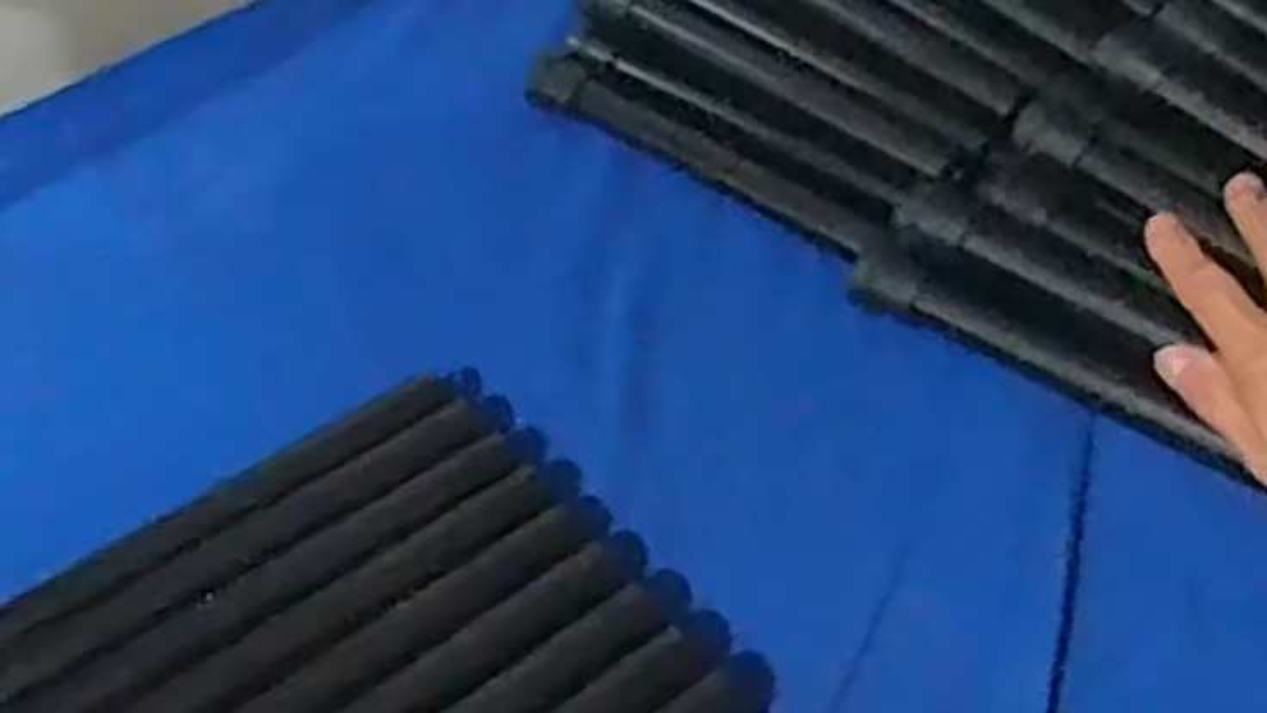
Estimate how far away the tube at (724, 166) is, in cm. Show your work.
Edge pixels: (532, 68), (882, 234)
Real size ≈ 20.7 cm
Apparent size = √((882 - 532)² + (234 - 68)²) = 387 px
Focal length ≈ 1360 px
Distance = focal length · real size / apparent size = 1360 · 20.7 / 387 = 72.7 cm
